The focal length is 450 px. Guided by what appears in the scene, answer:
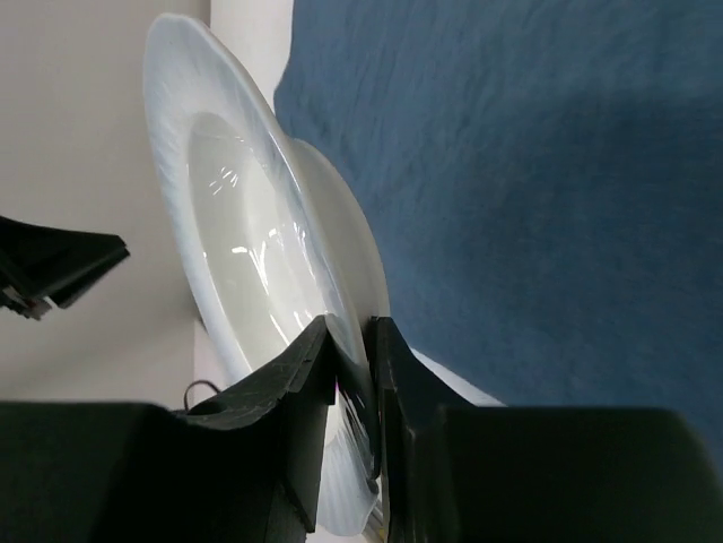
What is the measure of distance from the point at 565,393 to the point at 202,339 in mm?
714

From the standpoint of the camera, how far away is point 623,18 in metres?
0.220

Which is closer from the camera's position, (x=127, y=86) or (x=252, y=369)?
(x=252, y=369)

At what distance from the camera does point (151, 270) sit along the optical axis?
0.767 m

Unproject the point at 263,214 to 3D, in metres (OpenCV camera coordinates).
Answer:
(-0.056, -0.028, 0.231)

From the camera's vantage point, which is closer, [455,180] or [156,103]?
[156,103]

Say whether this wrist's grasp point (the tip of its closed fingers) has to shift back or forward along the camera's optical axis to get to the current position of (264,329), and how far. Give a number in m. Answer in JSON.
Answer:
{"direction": "forward", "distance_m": 0.105}

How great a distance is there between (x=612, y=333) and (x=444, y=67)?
0.208 meters

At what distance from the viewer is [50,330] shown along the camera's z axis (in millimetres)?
700

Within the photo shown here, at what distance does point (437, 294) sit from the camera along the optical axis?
335 mm

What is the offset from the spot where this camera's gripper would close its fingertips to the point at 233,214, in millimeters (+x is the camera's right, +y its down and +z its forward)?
(-70, -49, 94)

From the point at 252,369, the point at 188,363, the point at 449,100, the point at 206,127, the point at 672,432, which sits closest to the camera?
the point at 672,432

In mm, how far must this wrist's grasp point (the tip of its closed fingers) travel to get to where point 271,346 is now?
119

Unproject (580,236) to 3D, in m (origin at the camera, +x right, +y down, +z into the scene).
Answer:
(0.116, -0.017, 0.246)

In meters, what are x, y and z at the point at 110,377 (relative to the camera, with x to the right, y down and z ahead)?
(-0.466, 0.194, 0.782)

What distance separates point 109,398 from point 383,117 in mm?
736

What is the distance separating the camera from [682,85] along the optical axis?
0.666 feet

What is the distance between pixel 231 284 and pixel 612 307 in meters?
0.210

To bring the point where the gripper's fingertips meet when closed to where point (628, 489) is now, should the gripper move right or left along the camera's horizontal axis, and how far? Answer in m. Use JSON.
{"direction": "right", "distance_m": 0.023}

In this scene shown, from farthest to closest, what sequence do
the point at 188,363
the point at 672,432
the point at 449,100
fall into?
the point at 188,363 > the point at 449,100 > the point at 672,432

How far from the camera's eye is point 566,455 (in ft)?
0.101

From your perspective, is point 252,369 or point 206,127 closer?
point 206,127

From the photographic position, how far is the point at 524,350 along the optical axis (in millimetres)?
277

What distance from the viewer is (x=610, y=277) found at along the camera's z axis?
0.769 feet

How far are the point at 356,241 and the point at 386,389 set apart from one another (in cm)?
7.4

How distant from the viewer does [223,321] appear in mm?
256

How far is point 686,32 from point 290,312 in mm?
234
